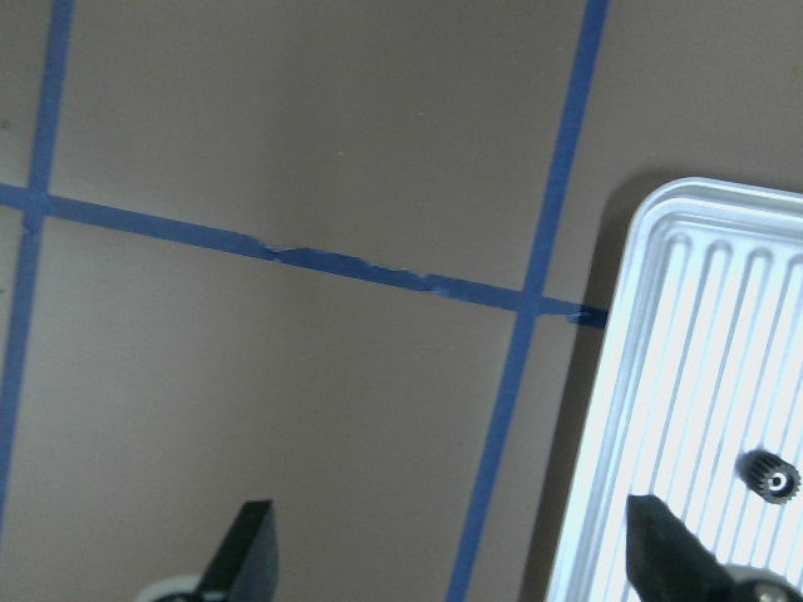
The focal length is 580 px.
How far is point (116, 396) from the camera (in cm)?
28.7
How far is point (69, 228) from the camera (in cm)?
27.6
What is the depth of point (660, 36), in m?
0.26
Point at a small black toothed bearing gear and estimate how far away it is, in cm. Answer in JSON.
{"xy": [765, 473], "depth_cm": 28.0}
